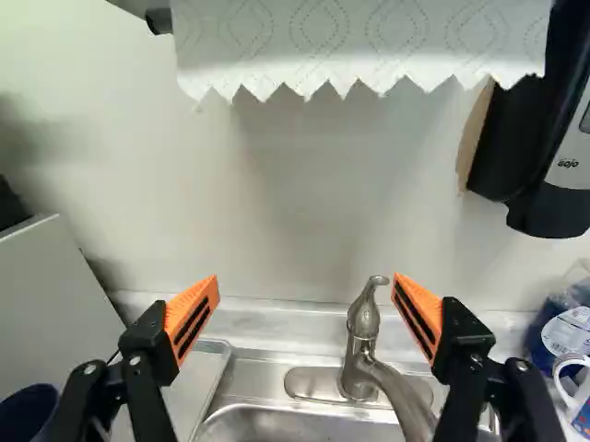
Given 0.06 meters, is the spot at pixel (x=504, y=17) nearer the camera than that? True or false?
false
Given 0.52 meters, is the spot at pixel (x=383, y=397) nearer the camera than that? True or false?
true
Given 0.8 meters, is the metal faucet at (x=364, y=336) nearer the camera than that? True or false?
true
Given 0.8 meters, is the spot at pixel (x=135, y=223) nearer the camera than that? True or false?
true
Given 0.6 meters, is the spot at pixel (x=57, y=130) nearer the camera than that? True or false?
true
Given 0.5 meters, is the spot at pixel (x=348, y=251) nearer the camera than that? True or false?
true
